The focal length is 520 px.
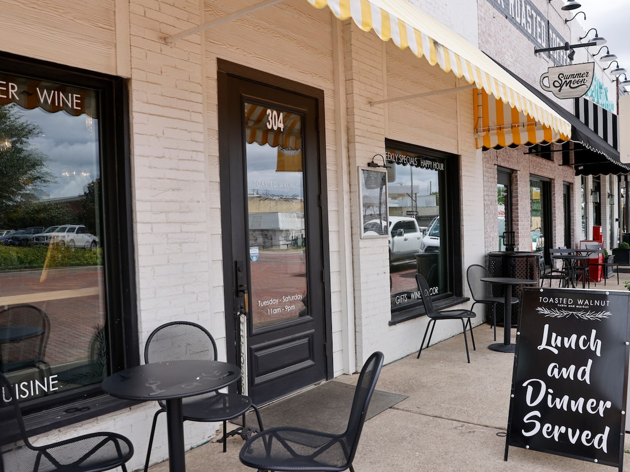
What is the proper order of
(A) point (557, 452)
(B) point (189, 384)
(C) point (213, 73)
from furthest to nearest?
(C) point (213, 73) → (A) point (557, 452) → (B) point (189, 384)

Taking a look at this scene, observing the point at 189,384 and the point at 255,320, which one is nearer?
the point at 189,384

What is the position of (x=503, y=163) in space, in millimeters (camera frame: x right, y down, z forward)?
(3268, -1260, 8945)

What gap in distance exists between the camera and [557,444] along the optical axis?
3163mm

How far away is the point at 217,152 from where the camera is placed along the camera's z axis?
4102mm

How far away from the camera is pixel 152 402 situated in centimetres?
352

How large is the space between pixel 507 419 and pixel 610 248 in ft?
51.1

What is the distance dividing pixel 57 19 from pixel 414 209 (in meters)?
4.72

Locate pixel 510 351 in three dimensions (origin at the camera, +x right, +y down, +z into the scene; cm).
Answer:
(230, 135, 605)

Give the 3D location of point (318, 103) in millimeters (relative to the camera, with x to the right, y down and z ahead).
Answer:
(35, -1300, 5140)

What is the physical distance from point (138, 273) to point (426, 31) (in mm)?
2693

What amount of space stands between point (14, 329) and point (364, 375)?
6.78 ft

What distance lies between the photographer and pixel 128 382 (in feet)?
8.78

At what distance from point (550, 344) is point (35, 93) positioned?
3.54 meters

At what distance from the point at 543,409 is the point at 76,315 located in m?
3.00

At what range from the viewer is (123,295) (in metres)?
3.43

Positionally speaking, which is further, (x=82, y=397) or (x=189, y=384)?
(x=82, y=397)

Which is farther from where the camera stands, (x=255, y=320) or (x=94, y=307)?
(x=255, y=320)

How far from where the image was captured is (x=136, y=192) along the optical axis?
3399mm

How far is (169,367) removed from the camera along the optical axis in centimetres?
296

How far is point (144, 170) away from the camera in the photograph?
3.45 m

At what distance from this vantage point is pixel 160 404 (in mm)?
3279

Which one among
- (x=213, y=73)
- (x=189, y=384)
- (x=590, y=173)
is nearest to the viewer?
(x=189, y=384)
